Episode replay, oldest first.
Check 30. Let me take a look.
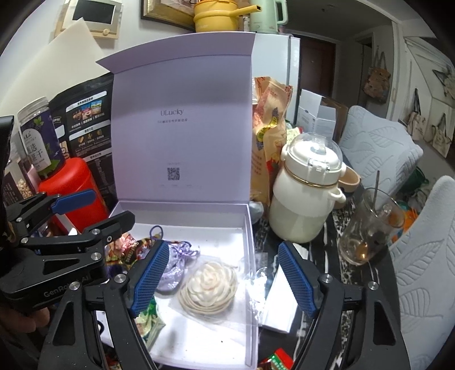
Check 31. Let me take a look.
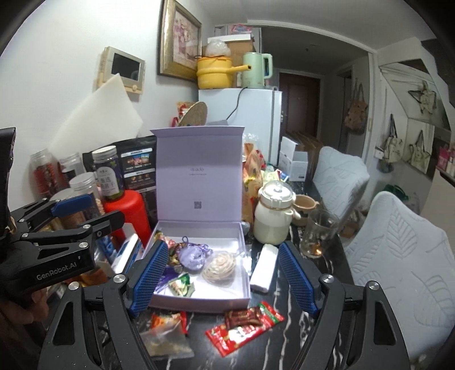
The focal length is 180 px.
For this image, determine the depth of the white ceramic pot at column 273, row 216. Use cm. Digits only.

40

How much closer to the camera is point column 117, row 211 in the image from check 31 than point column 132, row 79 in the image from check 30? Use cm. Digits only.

6

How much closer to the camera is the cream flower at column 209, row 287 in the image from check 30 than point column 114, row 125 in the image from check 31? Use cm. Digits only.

29

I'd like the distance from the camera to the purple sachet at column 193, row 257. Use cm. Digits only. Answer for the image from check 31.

37

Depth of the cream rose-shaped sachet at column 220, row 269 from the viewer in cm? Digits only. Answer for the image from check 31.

34

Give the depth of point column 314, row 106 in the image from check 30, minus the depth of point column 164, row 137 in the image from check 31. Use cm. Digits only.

11

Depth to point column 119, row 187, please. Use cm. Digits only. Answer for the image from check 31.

35

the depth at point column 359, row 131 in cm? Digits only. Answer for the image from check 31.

154

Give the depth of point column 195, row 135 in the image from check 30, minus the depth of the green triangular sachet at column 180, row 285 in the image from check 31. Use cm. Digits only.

-9

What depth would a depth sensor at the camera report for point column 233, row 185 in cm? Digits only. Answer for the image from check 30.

25

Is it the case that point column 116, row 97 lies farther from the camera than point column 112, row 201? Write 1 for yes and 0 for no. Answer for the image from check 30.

0

